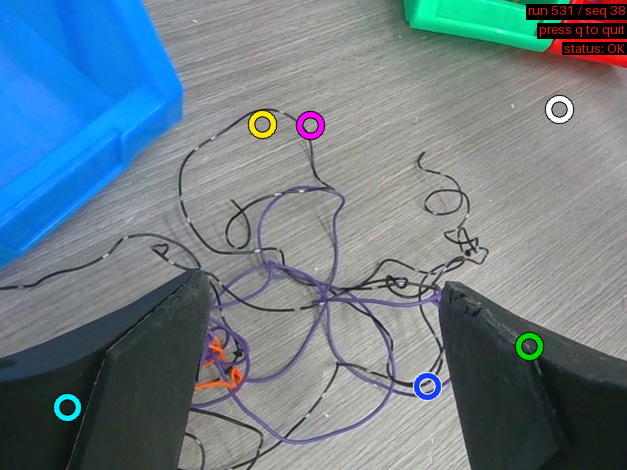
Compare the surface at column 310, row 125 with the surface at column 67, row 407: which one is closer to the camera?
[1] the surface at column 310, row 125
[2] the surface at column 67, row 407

2

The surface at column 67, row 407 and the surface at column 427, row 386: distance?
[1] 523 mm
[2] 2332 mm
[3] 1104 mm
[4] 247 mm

4

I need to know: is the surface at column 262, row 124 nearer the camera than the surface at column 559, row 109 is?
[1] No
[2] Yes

2

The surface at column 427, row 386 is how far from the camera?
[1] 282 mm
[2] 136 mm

1

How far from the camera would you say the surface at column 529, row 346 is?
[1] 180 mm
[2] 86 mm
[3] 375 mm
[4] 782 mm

2

